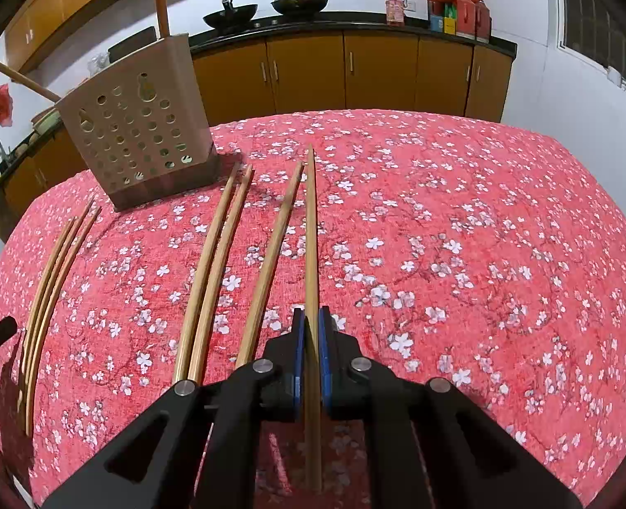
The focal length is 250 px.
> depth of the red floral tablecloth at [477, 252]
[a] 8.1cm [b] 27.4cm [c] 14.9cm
c
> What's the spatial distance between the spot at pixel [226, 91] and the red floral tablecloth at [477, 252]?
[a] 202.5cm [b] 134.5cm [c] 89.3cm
b
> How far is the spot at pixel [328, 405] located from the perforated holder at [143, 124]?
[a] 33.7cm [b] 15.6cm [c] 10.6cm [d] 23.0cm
d
